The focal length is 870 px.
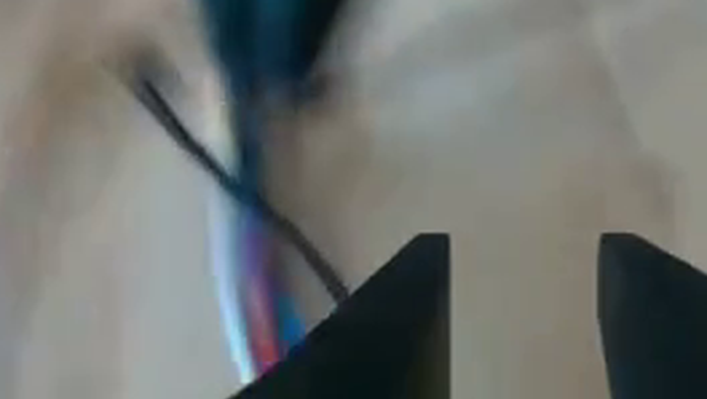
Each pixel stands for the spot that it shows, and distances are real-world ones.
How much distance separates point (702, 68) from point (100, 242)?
17.4 cm

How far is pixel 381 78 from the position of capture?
0.263 meters

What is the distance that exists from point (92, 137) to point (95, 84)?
0.102ft

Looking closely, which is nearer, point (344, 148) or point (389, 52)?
point (344, 148)

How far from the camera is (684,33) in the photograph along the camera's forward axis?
22.9 cm

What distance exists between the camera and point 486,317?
0.634 ft

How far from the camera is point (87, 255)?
255mm

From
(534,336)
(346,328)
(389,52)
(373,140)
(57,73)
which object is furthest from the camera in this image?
(57,73)

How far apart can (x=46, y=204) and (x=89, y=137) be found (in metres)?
0.029

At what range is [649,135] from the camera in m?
0.210

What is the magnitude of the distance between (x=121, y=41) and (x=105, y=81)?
0.024 meters

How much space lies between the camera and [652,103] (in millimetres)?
216

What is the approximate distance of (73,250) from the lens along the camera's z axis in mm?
259

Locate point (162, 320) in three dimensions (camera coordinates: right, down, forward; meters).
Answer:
(-0.047, 0.030, 0.228)

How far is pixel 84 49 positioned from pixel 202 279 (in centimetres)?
14.6

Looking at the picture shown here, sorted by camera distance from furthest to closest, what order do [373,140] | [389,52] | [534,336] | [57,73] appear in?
[57,73], [389,52], [373,140], [534,336]

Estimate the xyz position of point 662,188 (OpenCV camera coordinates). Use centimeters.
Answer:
(7.3, -0.2, 19.8)

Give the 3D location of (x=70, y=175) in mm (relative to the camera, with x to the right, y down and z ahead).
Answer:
(-89, -8, 284)

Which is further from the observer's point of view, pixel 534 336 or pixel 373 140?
pixel 373 140

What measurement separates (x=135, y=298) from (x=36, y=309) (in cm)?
3.1

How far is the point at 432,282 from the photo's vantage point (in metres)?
0.089

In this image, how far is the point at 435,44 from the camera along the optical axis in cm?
26.5

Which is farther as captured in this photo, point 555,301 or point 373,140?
point 373,140
